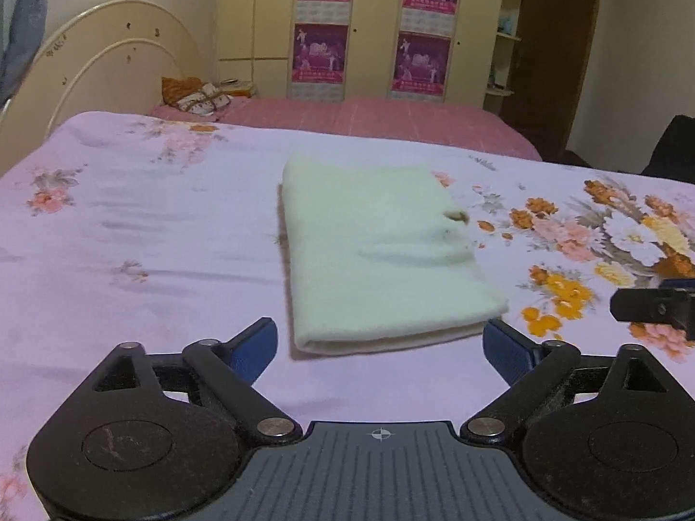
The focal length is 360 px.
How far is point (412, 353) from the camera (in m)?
0.326
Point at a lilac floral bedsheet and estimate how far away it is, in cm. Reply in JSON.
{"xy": [140, 241], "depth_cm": 39.7}
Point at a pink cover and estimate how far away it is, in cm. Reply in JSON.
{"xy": [381, 116], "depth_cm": 182.0}
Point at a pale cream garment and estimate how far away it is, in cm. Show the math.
Location: (376, 251)
Opposite edges: (287, 257), (467, 231)
Size in the image = √((467 - 287)² + (257 - 231)²) = 182 px
Actual size ≈ 18.9 cm
Distance from the camera = focal length · actual size / size in the image = 360 · 18.9 / 182 = 37.4 cm
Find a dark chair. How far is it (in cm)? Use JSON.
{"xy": [684, 150], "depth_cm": 179.3}
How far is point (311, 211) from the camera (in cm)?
38.6
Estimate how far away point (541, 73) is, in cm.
295.4
